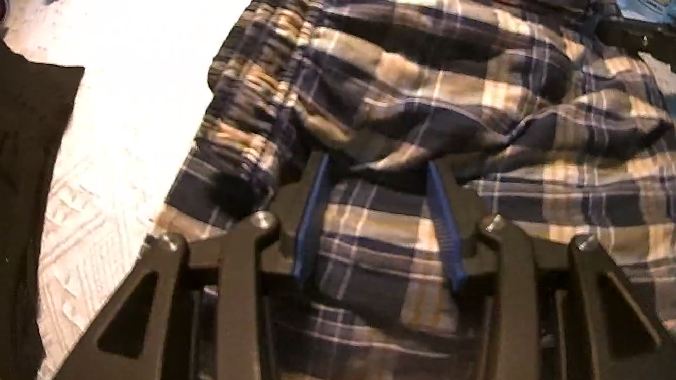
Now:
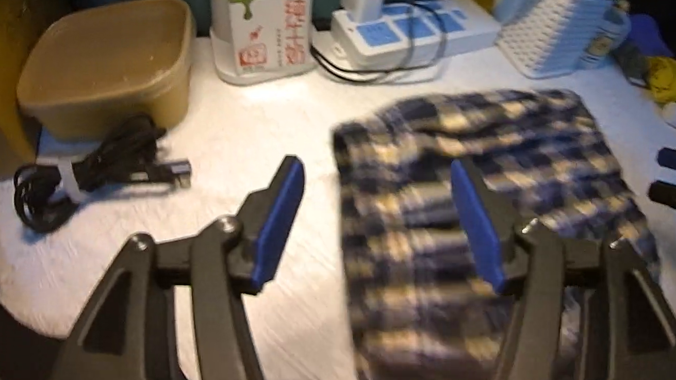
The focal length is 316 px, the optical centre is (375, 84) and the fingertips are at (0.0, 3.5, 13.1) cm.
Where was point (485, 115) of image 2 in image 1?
out of view
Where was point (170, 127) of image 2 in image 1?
out of view
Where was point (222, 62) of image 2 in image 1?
out of view
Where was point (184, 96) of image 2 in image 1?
out of view
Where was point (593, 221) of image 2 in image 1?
[597, 130]
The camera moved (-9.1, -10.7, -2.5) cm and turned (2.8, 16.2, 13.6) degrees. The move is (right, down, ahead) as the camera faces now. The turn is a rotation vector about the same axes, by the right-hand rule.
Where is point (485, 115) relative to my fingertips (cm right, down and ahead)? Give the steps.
Match in image 1: out of view, so can't triangulate
Depth by eye ≈ 19.4 cm
Right of the camera ≈ 7.1 cm
Down from the camera ≈ 2.0 cm
Offset = (right, down, depth) - fingertips = (7.1, 2.0, 19.4) - (0.0, 3.5, 13.1) = (7.1, -1.5, 6.3) cm
Would the fingertips close on that exact spot? no
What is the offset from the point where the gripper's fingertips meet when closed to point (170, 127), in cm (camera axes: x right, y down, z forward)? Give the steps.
Match in image 1: out of view, so can't triangulate
Depth by eye ≈ 20.2 cm
Right of the camera ≈ -15.7 cm
Down from the camera ≈ 3.2 cm
Offset = (right, down, depth) - fingertips = (-15.7, 3.2, 20.2) - (0.0, 3.5, 13.1) = (-15.7, -0.3, 7.1) cm
Would the fingertips close on that exact spot? no
